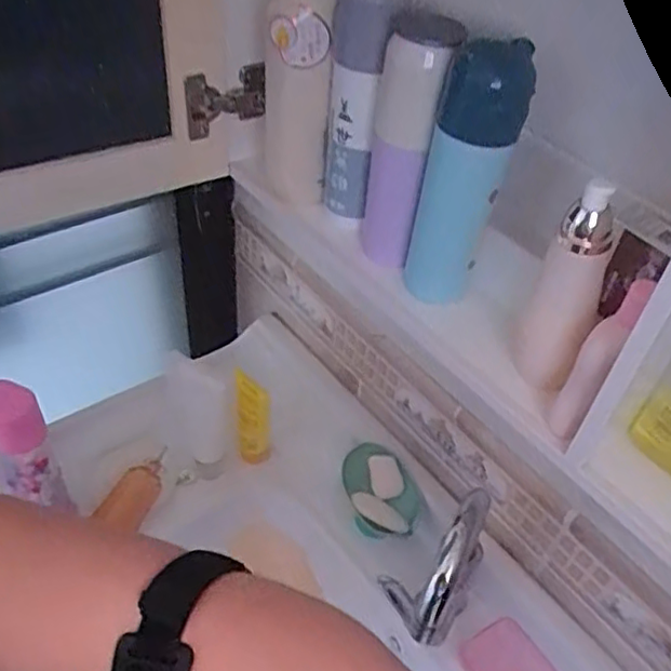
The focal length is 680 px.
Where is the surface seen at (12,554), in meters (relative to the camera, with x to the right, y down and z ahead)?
(-0.164, 0.111, 0.345)

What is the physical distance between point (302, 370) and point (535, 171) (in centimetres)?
50.1

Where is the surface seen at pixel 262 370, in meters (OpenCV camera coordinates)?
(-0.101, 0.048, 0.933)

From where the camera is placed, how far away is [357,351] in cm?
80.0

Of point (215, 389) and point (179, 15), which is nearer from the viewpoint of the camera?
point (179, 15)

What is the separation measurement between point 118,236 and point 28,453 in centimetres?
29.2

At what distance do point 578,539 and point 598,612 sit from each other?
0.258 feet

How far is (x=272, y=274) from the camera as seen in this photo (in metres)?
0.893

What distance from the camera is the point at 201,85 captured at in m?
0.564

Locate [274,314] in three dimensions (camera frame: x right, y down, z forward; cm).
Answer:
(-8.4, -2.8, 94.3)

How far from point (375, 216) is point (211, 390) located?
29.7cm

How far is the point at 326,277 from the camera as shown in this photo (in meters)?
0.776

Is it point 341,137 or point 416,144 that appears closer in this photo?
point 416,144

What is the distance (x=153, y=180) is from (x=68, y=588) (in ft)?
1.391

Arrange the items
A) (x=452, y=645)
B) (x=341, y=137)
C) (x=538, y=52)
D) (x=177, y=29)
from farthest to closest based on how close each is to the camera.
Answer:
(x=452, y=645), (x=341, y=137), (x=177, y=29), (x=538, y=52)

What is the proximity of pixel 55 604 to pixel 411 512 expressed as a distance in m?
0.478

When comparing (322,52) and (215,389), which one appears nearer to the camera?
(322,52)

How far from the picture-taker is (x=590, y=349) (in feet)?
1.391

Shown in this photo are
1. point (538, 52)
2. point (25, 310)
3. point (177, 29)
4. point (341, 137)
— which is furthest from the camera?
point (25, 310)

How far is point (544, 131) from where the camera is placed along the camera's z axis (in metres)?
0.458

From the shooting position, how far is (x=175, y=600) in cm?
30.4

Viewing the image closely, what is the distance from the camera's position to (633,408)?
0.448 m

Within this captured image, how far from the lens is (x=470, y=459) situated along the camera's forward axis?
2.359ft
